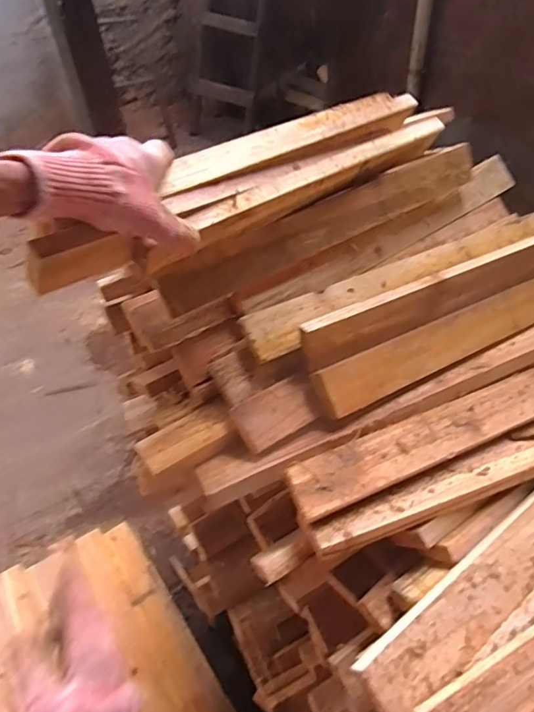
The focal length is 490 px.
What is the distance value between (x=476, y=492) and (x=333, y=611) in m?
0.227

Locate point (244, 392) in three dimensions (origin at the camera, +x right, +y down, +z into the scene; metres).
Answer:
(-0.024, 0.037, 0.513)

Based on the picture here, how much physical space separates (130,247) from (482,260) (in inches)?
16.46

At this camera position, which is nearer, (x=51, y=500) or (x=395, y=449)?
(x=395, y=449)

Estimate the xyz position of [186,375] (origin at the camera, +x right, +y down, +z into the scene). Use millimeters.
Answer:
(-89, 21, 545)

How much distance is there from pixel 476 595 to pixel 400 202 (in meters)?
0.444

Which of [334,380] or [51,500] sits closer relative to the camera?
[334,380]

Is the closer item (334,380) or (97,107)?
(334,380)

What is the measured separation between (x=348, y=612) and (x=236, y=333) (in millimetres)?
345

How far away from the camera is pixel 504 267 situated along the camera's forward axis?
2.023 ft

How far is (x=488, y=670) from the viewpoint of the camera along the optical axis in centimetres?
38.0

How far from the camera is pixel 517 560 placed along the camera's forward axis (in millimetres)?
461

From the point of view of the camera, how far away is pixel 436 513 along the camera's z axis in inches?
19.12

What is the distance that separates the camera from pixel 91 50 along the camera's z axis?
506 millimetres

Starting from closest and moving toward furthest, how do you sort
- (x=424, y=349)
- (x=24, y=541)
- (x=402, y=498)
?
(x=402, y=498)
(x=424, y=349)
(x=24, y=541)

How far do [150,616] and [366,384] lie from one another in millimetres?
690

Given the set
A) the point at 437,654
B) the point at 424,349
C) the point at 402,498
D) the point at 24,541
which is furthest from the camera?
the point at 24,541

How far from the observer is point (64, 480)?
154.5 centimetres

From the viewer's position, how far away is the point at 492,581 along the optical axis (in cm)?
44.5

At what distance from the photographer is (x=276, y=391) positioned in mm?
517

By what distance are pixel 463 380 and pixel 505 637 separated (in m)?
0.251

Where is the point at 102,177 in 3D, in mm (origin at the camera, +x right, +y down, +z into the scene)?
(-121, -132, 359)

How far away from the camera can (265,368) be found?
529 millimetres
